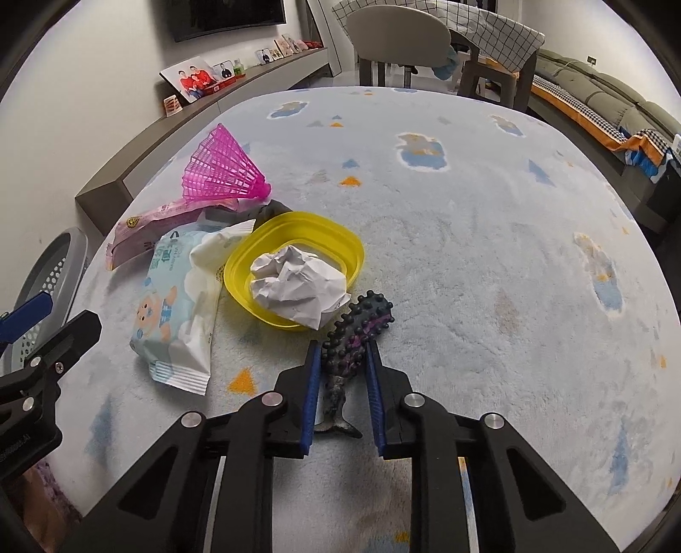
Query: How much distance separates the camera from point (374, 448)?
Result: approx. 10.3 centimetres
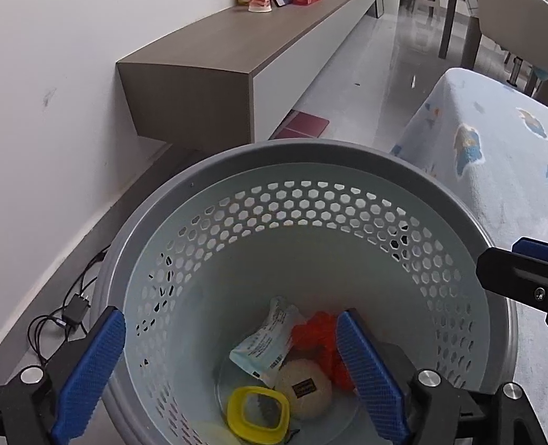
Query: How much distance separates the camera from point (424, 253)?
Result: approx. 25.1 centimetres
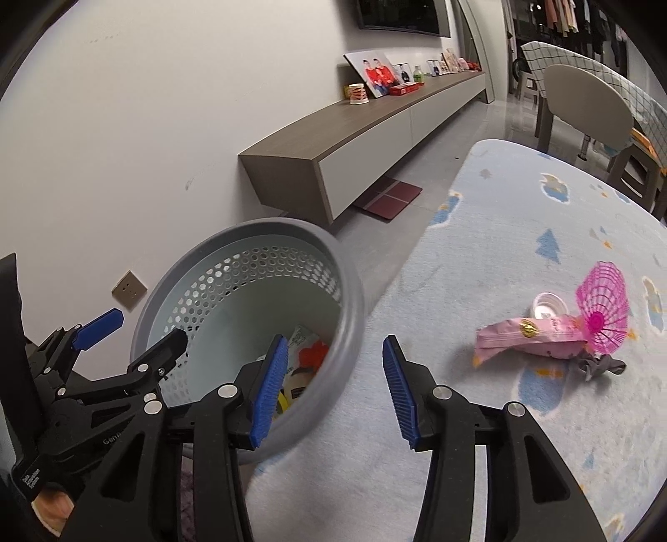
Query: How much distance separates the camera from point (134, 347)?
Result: approx. 21.7 centimetres
